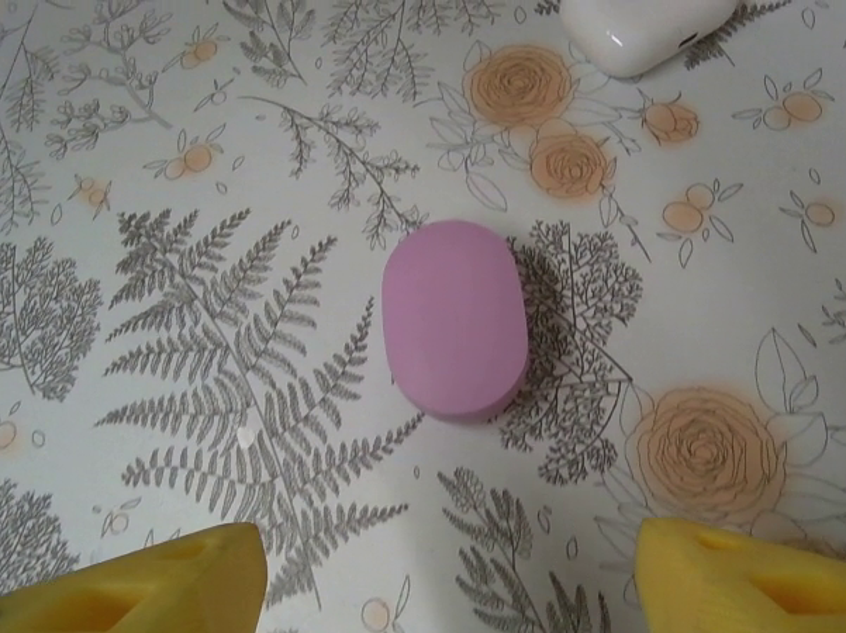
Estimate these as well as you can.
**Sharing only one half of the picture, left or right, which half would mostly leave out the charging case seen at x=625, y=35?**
left

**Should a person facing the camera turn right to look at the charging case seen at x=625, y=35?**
no

